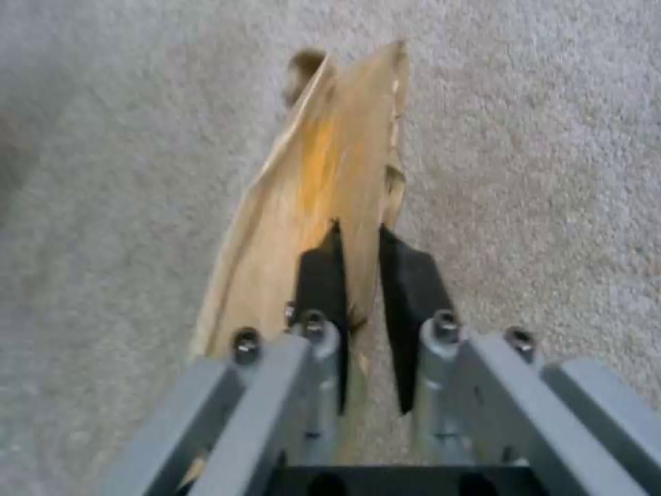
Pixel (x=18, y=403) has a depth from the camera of 17 cm.
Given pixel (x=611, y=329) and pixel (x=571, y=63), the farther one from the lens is pixel (x=571, y=63).
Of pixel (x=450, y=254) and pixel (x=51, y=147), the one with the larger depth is pixel (x=51, y=147).
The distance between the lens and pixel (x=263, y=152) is 22 cm.
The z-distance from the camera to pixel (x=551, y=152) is 21 cm.
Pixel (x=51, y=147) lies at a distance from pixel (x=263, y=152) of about 15 cm.
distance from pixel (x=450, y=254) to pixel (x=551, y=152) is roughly 9 cm
